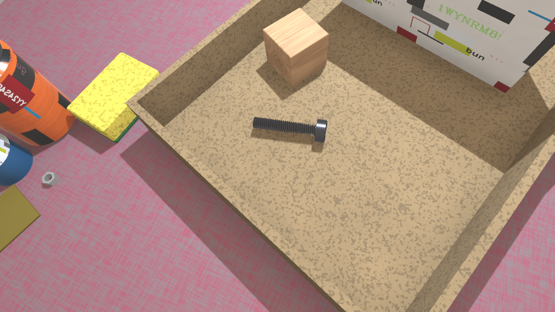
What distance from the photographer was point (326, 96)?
46.8cm

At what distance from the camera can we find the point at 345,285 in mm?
365

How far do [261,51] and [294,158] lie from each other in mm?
189

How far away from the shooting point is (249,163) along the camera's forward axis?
0.434 m

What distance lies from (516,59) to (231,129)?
0.360m

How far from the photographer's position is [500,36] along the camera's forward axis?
376mm

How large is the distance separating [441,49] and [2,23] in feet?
2.413

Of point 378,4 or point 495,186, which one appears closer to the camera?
point 495,186

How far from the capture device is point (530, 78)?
45.7 cm

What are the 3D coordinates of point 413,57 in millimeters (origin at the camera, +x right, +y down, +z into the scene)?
(201, -145, 485)

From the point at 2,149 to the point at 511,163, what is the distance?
637 millimetres

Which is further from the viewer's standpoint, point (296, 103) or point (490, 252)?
point (296, 103)

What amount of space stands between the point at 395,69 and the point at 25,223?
0.542 metres

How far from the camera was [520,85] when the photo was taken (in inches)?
17.84

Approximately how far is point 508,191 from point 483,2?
20.3 cm

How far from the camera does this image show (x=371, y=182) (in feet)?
1.350

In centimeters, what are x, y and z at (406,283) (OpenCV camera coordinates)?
(14.1, 14.0, 36.1)

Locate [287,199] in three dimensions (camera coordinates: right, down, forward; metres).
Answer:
(0.012, 0.054, 0.410)

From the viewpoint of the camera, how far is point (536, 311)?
34.4 centimetres

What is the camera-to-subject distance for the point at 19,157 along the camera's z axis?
0.440 metres
